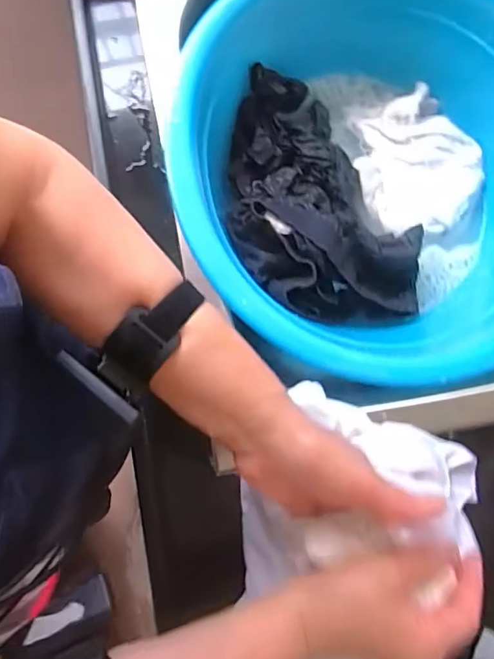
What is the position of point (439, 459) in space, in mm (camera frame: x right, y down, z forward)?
(162, 107, 449)

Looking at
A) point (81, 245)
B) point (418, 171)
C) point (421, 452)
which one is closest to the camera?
point (81, 245)

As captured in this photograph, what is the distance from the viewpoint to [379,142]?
0.65 meters

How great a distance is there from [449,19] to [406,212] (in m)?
0.23

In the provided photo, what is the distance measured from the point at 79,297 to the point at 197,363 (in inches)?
3.16

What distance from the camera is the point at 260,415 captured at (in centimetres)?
32.0

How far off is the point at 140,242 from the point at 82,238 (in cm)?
3.7

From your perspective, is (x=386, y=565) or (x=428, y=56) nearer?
(x=386, y=565)

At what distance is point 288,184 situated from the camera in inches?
23.69

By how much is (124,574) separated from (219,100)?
0.83 m

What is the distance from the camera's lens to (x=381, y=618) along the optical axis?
0.34m

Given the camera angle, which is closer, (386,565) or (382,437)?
(386,565)

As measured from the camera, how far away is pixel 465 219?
635mm

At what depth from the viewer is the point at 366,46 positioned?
0.62 meters

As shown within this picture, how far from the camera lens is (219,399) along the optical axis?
1.047ft

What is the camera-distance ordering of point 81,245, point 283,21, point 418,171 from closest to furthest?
point 81,245, point 283,21, point 418,171

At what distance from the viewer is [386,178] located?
64.1cm

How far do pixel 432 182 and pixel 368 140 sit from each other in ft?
0.32

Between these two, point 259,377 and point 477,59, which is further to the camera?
point 477,59

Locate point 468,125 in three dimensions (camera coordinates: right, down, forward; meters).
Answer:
(0.289, -0.269, 0.646)

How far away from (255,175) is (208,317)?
13.55 inches

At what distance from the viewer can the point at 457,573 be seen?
0.38 m

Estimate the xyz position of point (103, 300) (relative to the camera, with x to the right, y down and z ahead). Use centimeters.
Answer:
(-8.5, -1.8, 29.5)
